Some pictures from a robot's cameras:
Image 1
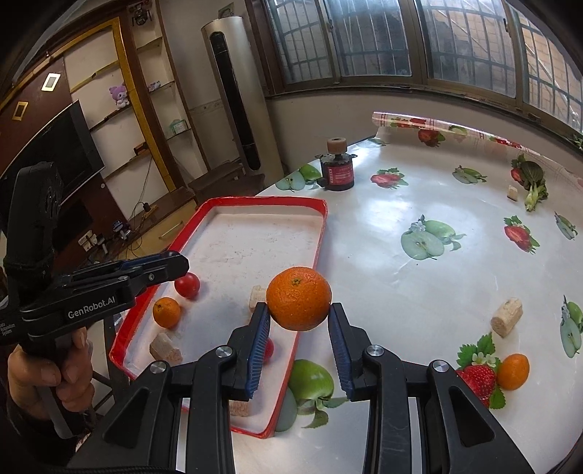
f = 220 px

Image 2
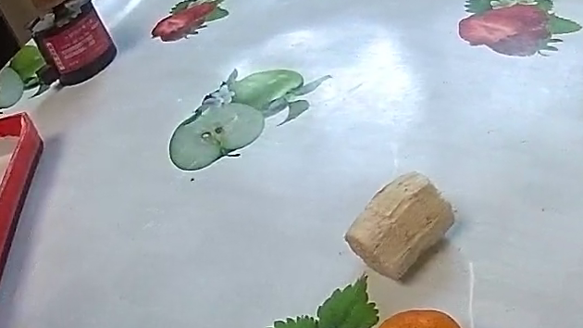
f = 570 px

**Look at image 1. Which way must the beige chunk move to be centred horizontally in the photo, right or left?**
right

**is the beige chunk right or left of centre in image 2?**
right

